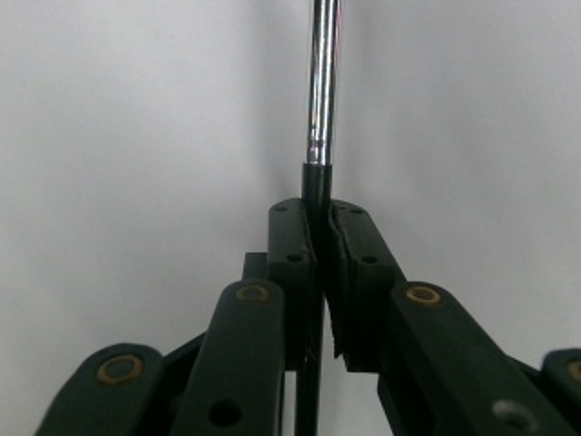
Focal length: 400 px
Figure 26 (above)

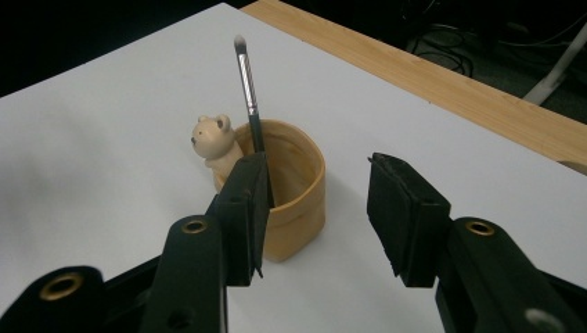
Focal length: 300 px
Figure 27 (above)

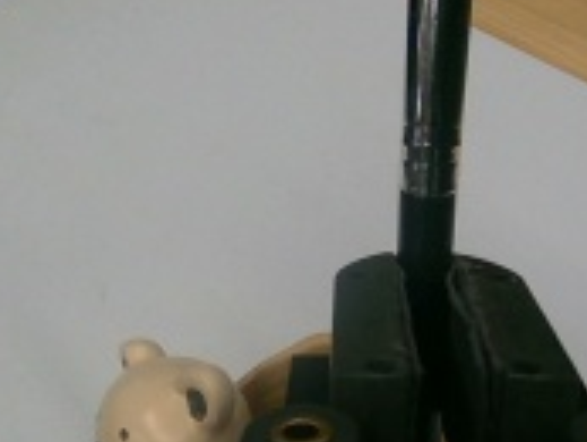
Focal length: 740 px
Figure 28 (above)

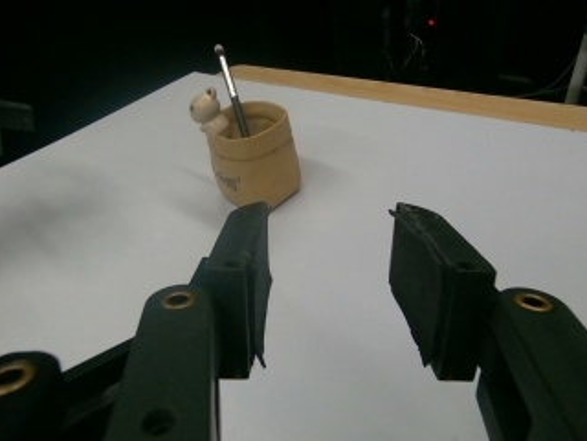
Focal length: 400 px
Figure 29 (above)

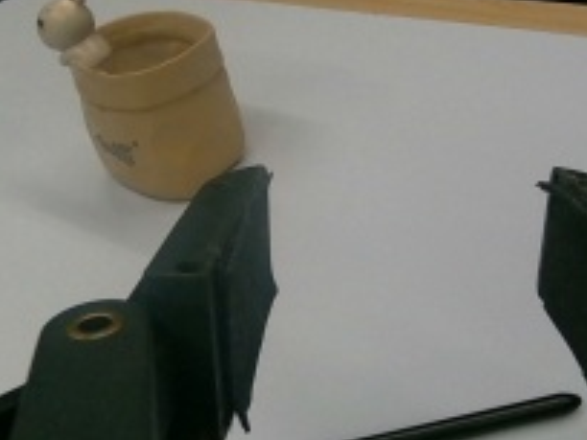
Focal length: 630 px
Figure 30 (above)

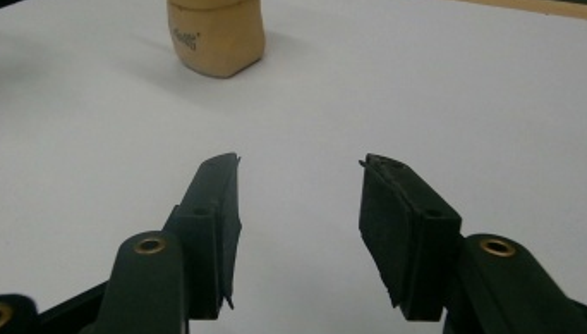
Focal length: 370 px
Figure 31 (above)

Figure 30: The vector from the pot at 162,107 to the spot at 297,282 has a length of 10.6 centimetres.
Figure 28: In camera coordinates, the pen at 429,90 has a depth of 9.2 centimetres.
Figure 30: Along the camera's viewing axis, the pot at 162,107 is 30.1 centimetres out.
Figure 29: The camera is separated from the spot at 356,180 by 37.5 centimetres.
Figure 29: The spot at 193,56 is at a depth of 99.6 centimetres.
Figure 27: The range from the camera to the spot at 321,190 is 18.7 centimetres.
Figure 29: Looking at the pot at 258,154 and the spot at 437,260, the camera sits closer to the spot at 437,260.
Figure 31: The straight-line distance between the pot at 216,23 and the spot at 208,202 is 23.4 centimetres.
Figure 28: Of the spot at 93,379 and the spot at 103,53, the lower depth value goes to the spot at 93,379.
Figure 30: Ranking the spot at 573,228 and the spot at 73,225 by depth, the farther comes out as the spot at 73,225.
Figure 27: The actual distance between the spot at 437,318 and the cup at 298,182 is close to 13.5 centimetres.
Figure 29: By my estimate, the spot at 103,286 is 32.7 centimetres from the camera.
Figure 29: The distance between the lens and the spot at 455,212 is 31.7 centimetres.
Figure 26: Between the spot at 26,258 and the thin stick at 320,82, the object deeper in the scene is the spot at 26,258.
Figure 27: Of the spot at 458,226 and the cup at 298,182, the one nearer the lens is the spot at 458,226.
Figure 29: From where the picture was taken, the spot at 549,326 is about 6.2 centimetres away.
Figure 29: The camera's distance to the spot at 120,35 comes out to 83.7 centimetres.
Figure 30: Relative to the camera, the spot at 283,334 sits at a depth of 25.6 centimetres.
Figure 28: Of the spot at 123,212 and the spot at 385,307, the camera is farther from the spot at 123,212.
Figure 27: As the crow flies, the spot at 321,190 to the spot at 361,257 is 7.3 centimetres.
